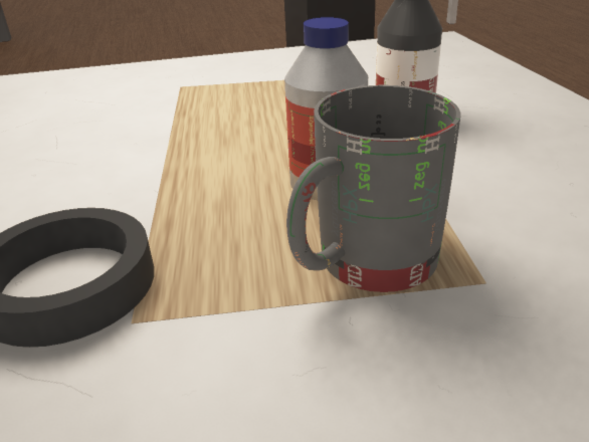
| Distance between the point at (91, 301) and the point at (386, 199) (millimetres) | 162 mm |
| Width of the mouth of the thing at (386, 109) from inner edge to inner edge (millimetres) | 75 mm |
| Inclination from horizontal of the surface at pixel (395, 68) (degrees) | 90° |
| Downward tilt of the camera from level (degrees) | 33° |
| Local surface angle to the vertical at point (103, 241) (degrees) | 0° |
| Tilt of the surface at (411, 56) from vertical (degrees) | 0° |
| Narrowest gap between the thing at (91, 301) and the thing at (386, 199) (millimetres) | 89 mm |
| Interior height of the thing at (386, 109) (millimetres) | 95 mm |
